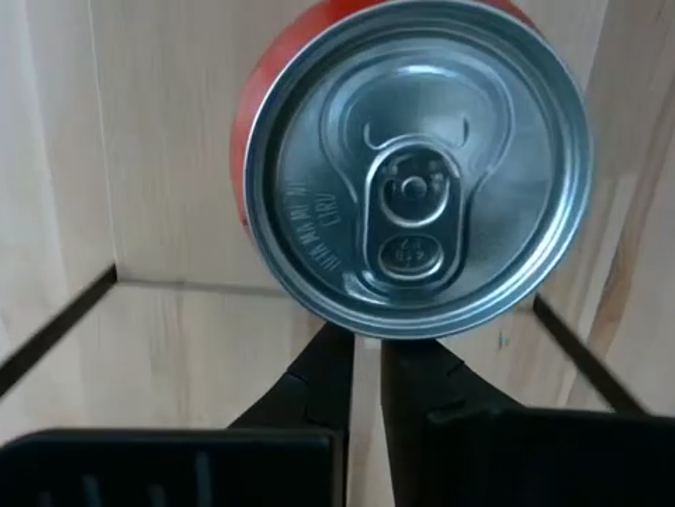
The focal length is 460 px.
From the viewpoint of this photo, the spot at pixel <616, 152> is 0.240 m away.
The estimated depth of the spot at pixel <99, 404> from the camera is 0.291 m.
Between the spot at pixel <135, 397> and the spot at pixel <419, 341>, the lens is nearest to the spot at pixel <419, 341>.
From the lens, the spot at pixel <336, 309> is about 0.083 m away.
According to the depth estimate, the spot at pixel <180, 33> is 0.176 m from the camera.
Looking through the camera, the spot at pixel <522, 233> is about 0.083 m away.
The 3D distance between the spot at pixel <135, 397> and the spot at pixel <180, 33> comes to 0.225 m.
